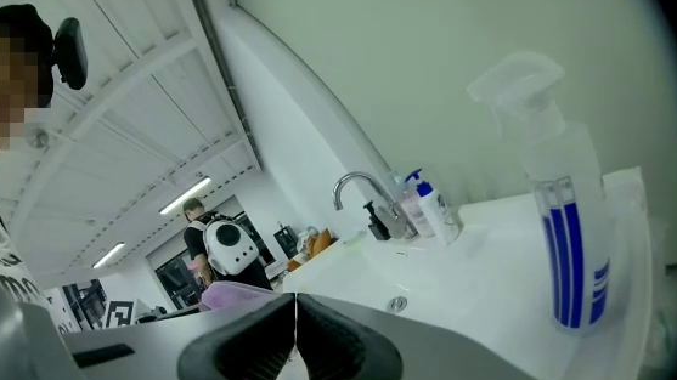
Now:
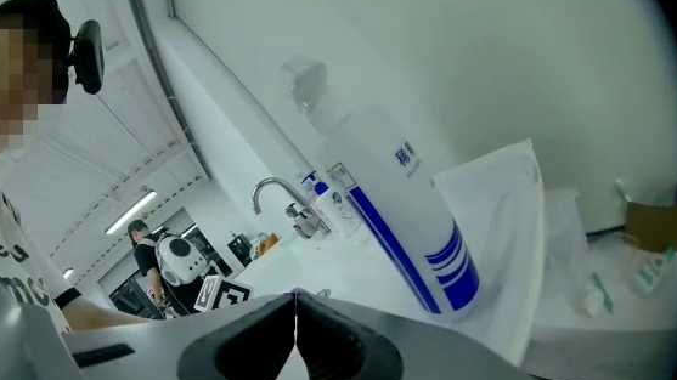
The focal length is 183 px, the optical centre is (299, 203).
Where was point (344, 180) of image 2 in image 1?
[565, 194]
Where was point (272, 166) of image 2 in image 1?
[345, 160]
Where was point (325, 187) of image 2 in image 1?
[429, 189]
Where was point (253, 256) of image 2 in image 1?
[300, 249]
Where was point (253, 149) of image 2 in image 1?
[326, 141]
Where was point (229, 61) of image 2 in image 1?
[300, 49]
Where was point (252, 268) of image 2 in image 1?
[309, 264]
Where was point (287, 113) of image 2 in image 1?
[366, 105]
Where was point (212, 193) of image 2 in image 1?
[263, 183]
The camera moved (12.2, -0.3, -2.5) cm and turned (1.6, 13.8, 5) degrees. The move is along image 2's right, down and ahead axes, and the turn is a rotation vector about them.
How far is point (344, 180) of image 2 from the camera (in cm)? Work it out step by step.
Same point in image 1: (565, 194)
Lens distortion: too large to triangulate
Depth: about 11.5 cm
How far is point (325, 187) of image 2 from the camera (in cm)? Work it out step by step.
Same point in image 1: (429, 189)
Lens distortion: too large to triangulate
Depth: about 42.1 cm
